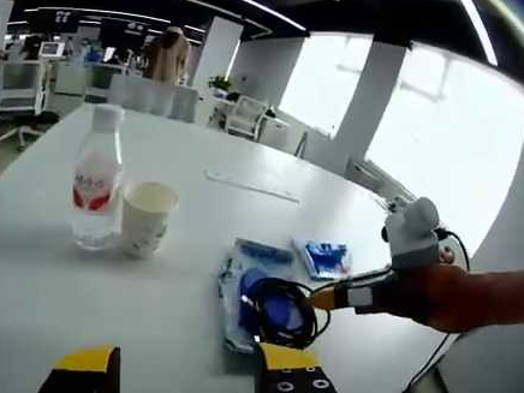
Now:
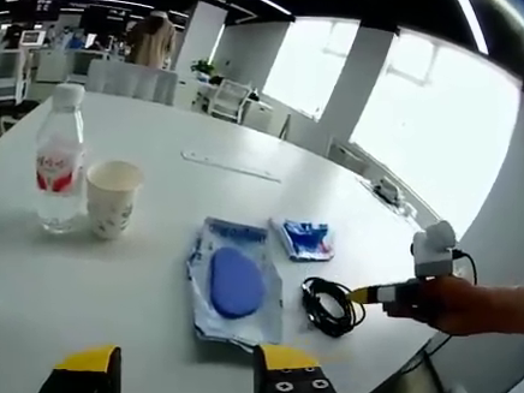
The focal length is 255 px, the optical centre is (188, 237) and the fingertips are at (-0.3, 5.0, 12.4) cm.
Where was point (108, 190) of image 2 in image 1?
[145, 211]
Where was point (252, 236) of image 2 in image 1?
[279, 258]
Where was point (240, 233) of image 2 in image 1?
[268, 255]
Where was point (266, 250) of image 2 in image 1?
[292, 272]
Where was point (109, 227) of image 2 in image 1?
[143, 246]
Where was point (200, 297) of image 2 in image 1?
[231, 314]
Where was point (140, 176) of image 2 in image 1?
[174, 197]
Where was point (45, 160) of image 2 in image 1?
[84, 179]
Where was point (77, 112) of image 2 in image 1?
[117, 133]
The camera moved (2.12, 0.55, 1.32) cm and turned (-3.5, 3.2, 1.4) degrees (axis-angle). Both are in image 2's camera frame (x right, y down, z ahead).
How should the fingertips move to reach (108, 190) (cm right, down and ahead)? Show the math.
In image 1: (145, 211)
Lens distortion: too large to triangulate
Depth ≈ 24.7 cm
Right of the camera ≈ -8.1 cm
Down from the camera ≈ -4.8 cm
From the fingertips = (right, down, depth) − fingertips = (-8.1, -4.8, 24.7) − (-0.3, 5.0, 12.4) = (-7.8, -9.8, 12.3) cm
If I closed now, would that point be between the fingertips? no
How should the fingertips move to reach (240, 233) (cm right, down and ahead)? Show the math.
In image 1: (268, 255)
Lens distortion: too large to triangulate
Depth ≈ 36.8 cm
Right of the camera ≈ 7.7 cm
Down from the camera ≈ -0.6 cm
From the fingertips = (right, down, depth) − fingertips = (7.7, -0.6, 36.8) − (-0.3, 5.0, 12.4) = (8.0, -5.6, 24.4) cm
If I closed now, would that point be between the fingertips? no
